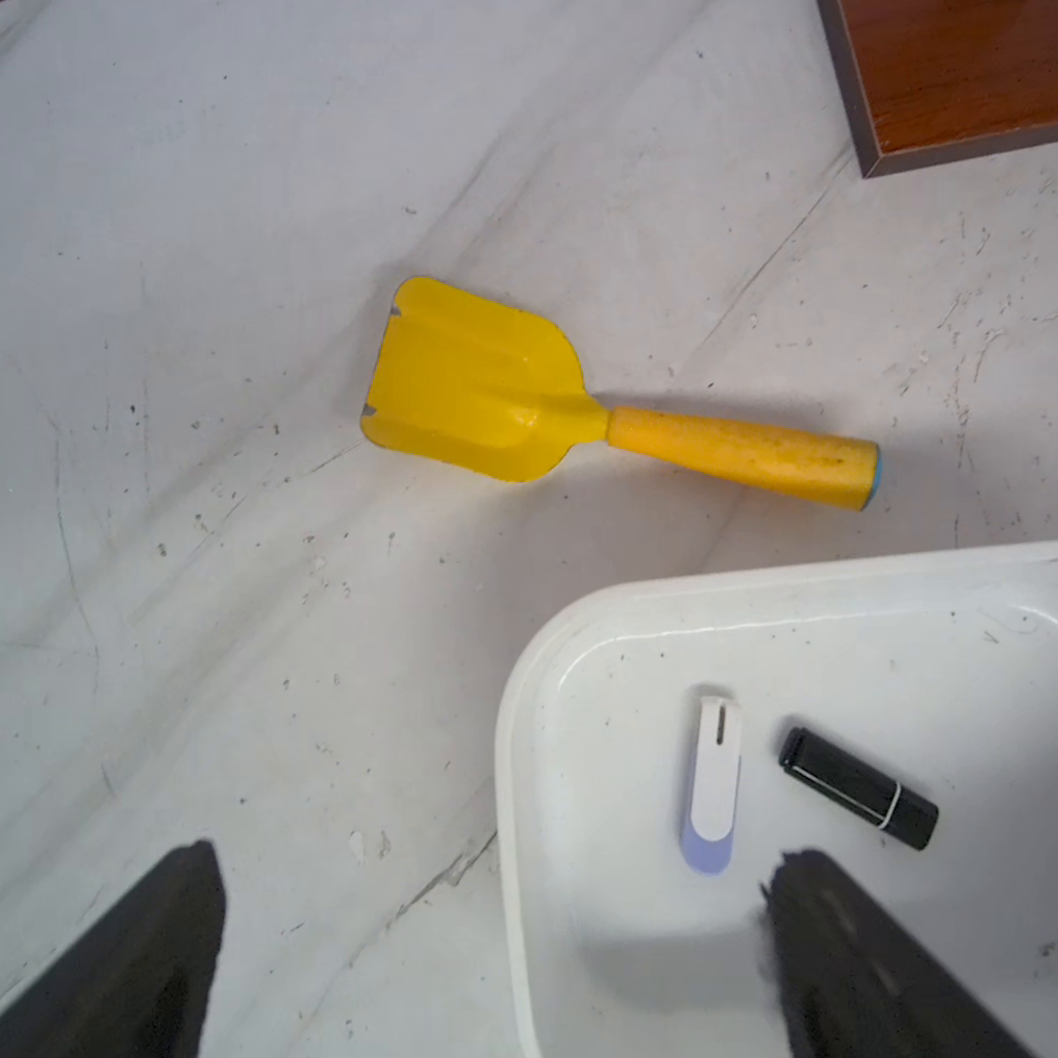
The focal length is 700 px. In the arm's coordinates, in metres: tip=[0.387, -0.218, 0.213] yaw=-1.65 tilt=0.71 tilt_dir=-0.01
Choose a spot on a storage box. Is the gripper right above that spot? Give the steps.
Storage box: pixel (508, 806)
Where the gripper would land: (539, 747)
Error right in the image ~ -0.008 m
Error up in the image ~ -0.011 m
Image right, in the arm's axes = (cos(yaw), sin(yaw)) = (cos(-1.65), sin(-1.65)) = (-0.079, -0.997)
Image up, in the arm's axes = (-sin(yaw), cos(yaw)) = (0.997, -0.079)
Move = error right * image right + error up * image up = -0.008 * (-0.079, -0.997) + (-0.011) * (0.997, -0.079) = (-0.010, 0.009) m
New position = tip + move = (0.387, -0.218) + (-0.010, 0.009) = (0.377, -0.209) m
Length of the move = sqrt((-0.010)**2 + 0.009**2) = 0.013 m
Lined up (within 0.02 m)? 0.013 < 0.02, so yes
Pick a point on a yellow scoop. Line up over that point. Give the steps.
Yellow scoop: pixel (496, 396)
Where the gripper would land: (539, 747)
Error right in the image ~ -0.015 m
Error up in the image ~ 0.131 m
Image right, in the arm's axes = (cos(yaw), sin(yaw)) = (cos(-1.65), sin(-1.65)) = (-0.079, -0.997)
Image up, in the arm's axes = (-sin(yaw), cos(yaw)) = (0.997, -0.079)
Move = error right * image right + error up * image up = -0.015 * (-0.079, -0.997) + 0.131 * (0.997, -0.079) = (0.132, 0.005) m
New position = tip + move = (0.387, -0.218) + (0.132, 0.005) = (0.519, -0.213) m
Length of the move = sqrt(0.132**2 + 0.005**2) = 0.132 m
Lined up before the move (within 0.02 m)? 0.132 >= 0.02, so no
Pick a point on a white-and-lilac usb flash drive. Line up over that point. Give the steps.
White-and-lilac usb flash drive: pixel (713, 778)
Where the gripper would land: (539, 747)
Error right in the image ~ 0.066 m
Error up in the image ~ -0.010 m
Image right, in the arm's axes = (cos(yaw), sin(yaw)) = (cos(-1.65), sin(-1.65)) = (-0.079, -0.997)
Image up, in the arm's axes = (-sin(yaw), cos(yaw)) = (0.997, -0.079)
Move = error right * image right + error up * image up = 0.066 * (-0.079, -0.997) + (-0.010) * (0.997, -0.079) = (-0.015, -0.065) m
New position = tip + move = (0.387, -0.218) + (-0.015, -0.065) = (0.372, -0.283) m
Length of the move = sqrt((-0.015)**2 + (-0.065)**2) = 0.067 m
Lined up before the move (within 0.02 m)? 0.067 >= 0.02, so no
